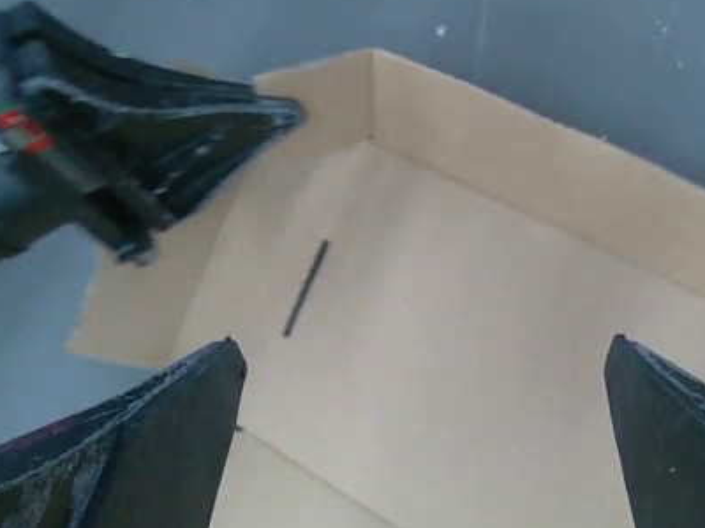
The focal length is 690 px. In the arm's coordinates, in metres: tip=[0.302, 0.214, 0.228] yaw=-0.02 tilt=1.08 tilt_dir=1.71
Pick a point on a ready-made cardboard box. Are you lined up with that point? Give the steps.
Ready-made cardboard box: at (423, 518)
Where the gripper would land if lowered straight down: (544, 376)
Error right in the picture ≈ -0.065 m
Error up in the picture ≈ -0.073 m
Picture right, in the arm's axes = (cos(yaw), sin(yaw)) = (cos(-0.02), sin(-0.02)) = (1.000, -0.020)
Picture up, in the arm's axes = (-sin(yaw), cos(yaw)) = (0.020, 1.000)
Move = error right · picture right + error up · picture up = -0.065 · (1.000, -0.020) + (-0.073) · (0.020, 1.000) = (-0.066, -0.072) m
New position = tip + move = (0.302, 0.214) + (-0.066, -0.072) = (0.236, 0.142) m
Length of the move = √((-0.066)² + (-0.072)²) = 0.098 m
Lined up (within 0.02 m)? 0.098 ≥ 0.02, so no
